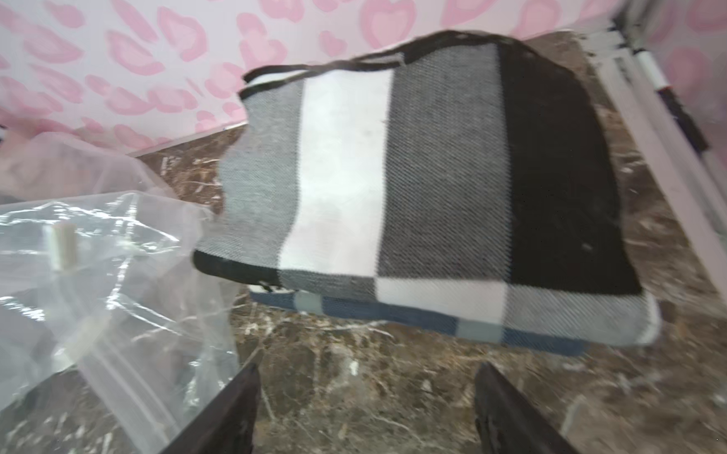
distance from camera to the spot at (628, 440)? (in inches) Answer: about 7.8 in
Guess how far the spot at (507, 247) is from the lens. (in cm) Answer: about 16.5 cm
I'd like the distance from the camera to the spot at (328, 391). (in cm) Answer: about 26.7 cm
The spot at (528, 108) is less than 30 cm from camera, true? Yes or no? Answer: yes
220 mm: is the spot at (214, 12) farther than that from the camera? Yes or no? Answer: yes
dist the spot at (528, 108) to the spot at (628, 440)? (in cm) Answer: about 22.9 cm
